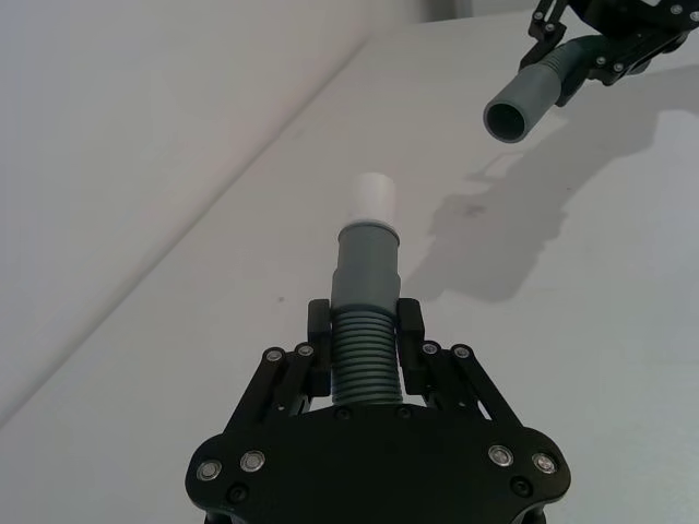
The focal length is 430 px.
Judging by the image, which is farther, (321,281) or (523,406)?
(321,281)

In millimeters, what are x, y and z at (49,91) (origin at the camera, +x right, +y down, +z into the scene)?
(-251, -145, 358)

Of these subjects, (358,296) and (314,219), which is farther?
(314,219)

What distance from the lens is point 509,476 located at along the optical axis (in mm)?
103

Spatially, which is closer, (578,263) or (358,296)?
(358,296)

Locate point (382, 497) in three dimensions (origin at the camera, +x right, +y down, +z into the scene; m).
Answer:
(0.008, 0.053, 0.097)

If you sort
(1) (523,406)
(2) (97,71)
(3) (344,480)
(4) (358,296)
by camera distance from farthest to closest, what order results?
(2) (97,71) > (1) (523,406) > (4) (358,296) > (3) (344,480)

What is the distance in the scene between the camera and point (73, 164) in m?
0.388

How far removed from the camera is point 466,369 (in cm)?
14.9

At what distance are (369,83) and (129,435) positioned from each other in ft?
2.036

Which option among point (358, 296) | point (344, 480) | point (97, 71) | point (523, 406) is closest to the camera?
point (344, 480)

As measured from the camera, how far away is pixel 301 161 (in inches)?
22.49

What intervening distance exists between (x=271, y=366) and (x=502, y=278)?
0.821 feet

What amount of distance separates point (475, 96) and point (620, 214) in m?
0.294

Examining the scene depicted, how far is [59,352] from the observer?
409 mm

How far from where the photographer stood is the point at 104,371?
0.365 meters

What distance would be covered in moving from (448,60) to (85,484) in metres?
0.722

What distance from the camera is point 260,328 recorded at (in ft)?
1.200

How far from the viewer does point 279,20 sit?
608 millimetres

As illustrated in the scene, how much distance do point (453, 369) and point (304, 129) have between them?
21.90 inches

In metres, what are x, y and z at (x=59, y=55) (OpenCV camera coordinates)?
(-0.245, -0.177, 0.360)

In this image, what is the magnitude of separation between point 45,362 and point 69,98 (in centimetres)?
24.3

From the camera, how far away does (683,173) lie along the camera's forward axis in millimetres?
373
